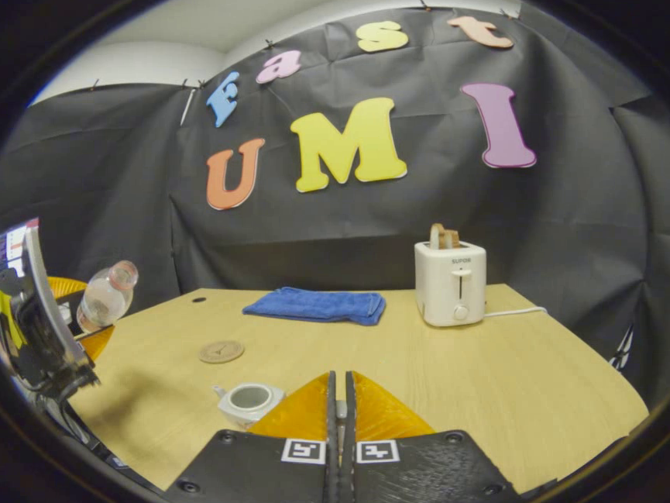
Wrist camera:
Given 20 in, is the point at x=431, y=127 nearer the camera than that? Answer yes or no.
no
Taking 17 in as the threshold, is the point at x=274, y=280 beyond it from the camera? Answer yes or no.
yes
Depth reading at the point at x=531, y=246 in inches?
23.3
The point at x=203, y=136 — depth in inches?
46.0
From where this photo was taken, how far away is the point at x=454, y=168 in inches?
25.3
depth from camera for the point at x=307, y=318
[inches]
22.6
Quick check: how far is the point at x=203, y=136 from the point at x=454, y=168 in inches?
50.5
What is the depth value of the point at x=170, y=208 in inches?
50.5
